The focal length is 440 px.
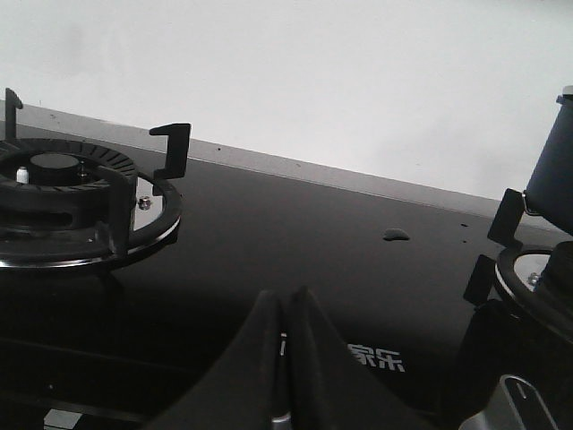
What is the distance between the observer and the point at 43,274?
267mm

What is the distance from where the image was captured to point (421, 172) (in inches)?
22.87

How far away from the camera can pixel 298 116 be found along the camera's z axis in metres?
0.555

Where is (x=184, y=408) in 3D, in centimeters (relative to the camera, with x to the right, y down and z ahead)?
(-1.5, 3.1, 6.4)

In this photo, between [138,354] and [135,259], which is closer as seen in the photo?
[138,354]

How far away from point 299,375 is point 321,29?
489 mm

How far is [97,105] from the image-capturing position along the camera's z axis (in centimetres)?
55.5

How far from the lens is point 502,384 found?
0.205 metres

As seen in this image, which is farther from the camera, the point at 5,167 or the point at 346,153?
the point at 346,153

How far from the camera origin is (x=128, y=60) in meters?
0.532

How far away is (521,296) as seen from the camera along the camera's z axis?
1.095 ft

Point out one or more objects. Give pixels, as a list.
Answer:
- water drop (394, 234)

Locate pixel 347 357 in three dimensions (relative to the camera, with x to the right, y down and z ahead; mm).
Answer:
(11, 30, 82)

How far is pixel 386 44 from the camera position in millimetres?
523

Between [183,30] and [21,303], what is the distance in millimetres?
375

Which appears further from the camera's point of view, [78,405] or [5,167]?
[5,167]

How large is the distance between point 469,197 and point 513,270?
22.2 cm

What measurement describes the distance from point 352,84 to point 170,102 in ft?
0.741
